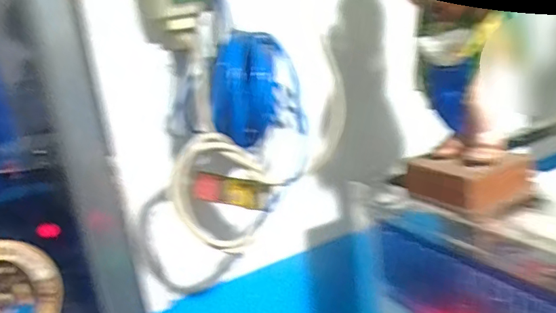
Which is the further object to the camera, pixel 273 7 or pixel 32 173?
pixel 32 173

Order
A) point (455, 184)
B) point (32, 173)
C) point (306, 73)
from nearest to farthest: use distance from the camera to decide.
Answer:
point (455, 184) → point (306, 73) → point (32, 173)

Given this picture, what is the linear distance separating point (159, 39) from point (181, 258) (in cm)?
30.5

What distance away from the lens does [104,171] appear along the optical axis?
2.121 ft

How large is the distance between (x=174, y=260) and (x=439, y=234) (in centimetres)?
36.6

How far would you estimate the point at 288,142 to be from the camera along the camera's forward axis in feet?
2.62

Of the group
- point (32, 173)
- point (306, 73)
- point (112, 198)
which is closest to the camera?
point (112, 198)

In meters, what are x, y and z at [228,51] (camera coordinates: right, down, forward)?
(-0.058, -0.122, 0.598)

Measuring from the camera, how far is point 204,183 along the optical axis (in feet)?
2.20

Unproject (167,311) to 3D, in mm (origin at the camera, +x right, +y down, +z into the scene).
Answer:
(-157, 221, 733)

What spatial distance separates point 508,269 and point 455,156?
174 mm

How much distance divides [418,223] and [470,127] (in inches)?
5.15

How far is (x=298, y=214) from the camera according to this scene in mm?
831

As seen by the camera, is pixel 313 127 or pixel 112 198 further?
pixel 313 127

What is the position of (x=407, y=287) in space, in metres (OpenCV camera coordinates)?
(0.161, 0.164, 0.643)

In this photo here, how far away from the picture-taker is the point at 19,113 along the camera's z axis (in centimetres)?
146.0

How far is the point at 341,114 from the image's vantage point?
33.26 inches

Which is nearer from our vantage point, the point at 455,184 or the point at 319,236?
the point at 455,184

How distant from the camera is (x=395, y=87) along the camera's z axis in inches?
34.42

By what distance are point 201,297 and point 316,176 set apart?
25.7cm

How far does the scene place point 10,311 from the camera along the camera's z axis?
0.58m

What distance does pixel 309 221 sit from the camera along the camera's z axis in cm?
84.0

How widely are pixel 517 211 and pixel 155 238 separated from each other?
45.4cm
